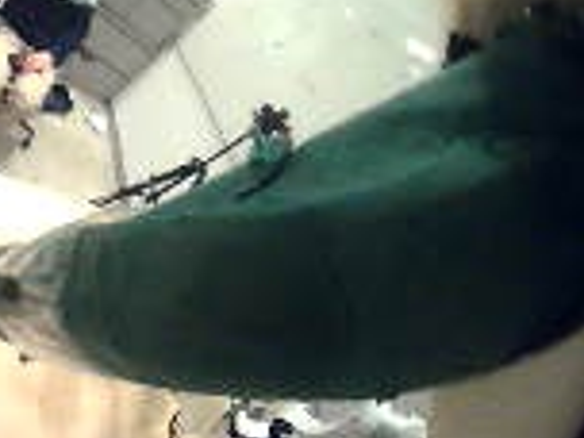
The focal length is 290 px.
Query: how far away is the surface at <251, 55> from the camera in this shot
(Unit: mm) Roughly is fine.
Result: About 1684 mm.
Query: Hey, which is nearer the camera, the surface at <259, 428> or the surface at <55, 163>?
Result: The surface at <259, 428>.
Query: Figure out whether the surface at <55, 13> or the surface at <101, 86> is nearer the camera.
Result: The surface at <55, 13>.
Query: how far away is the surface at <36, 178> from the camera in this shot
(Unit: mm) Roughly is fine.
Result: About 1108 mm.
Query: So how far away from us is the surface at <71, 1> in this picture (mm)? Roughly is fine.
Result: About 767 mm.
